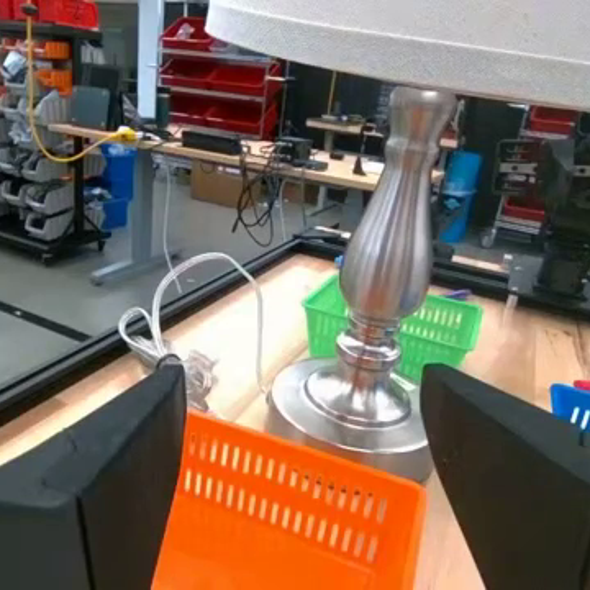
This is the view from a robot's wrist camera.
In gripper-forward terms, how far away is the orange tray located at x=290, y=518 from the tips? 5.6 inches
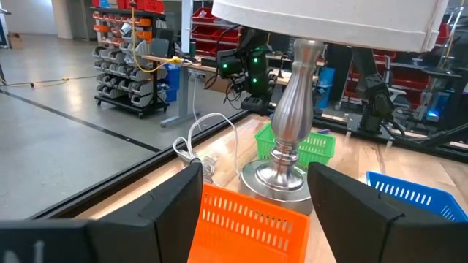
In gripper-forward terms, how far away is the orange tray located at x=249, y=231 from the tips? 5.5 inches
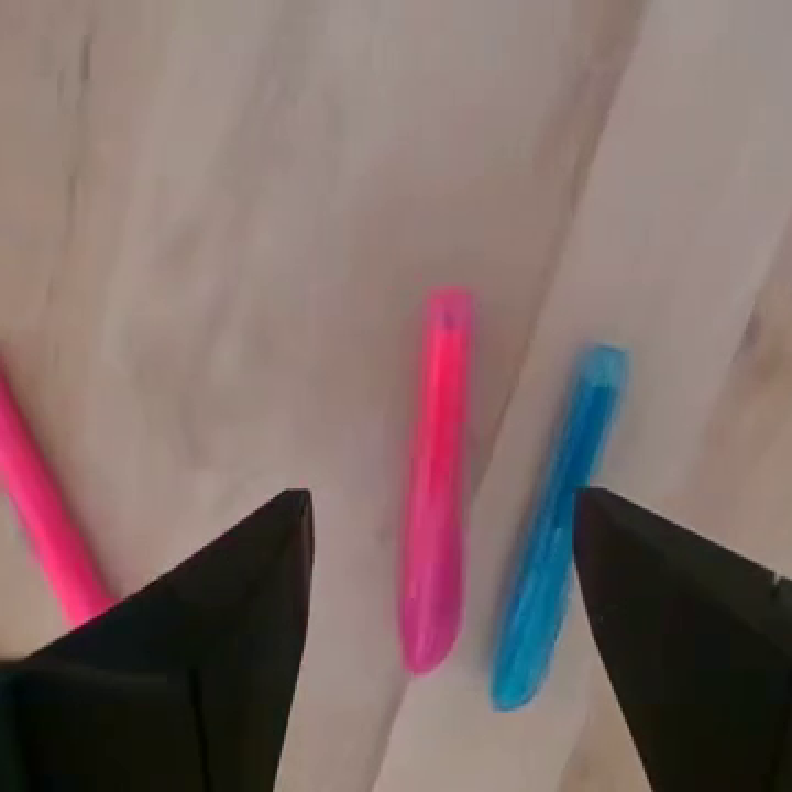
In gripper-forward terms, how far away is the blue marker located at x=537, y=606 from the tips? 1.6 inches
